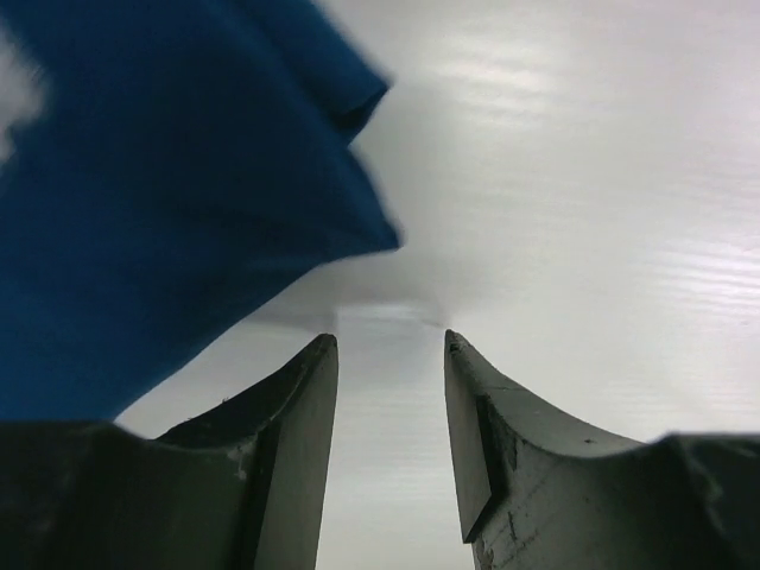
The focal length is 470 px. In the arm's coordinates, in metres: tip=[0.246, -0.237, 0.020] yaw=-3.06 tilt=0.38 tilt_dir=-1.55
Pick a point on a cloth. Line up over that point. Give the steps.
Cloth: at (181, 177)
Where the gripper would land: (388, 332)
Offset right in the image: about -0.054 m
Offset up in the image: about 0.057 m
Image right, in the arm's axes = (cos(yaw), sin(yaw)) = (cos(-3.06), sin(-3.06)) = (-0.997, -0.082)
Image up, in the arm's axes = (-sin(yaw), cos(yaw)) = (0.082, -0.997)
Move = offset right * image right + offset up * image up = -0.054 * (-0.997, -0.082) + 0.057 * (0.082, -0.997) = (0.059, -0.052) m
New position = tip + move = (0.246, -0.237) + (0.059, -0.052) = (0.305, -0.289) m
Distance to move = sqrt(0.059^2 + (-0.052)^2) = 0.079 m
Lined up before the move (within 0.02 m)? 0.079 >= 0.02, so no
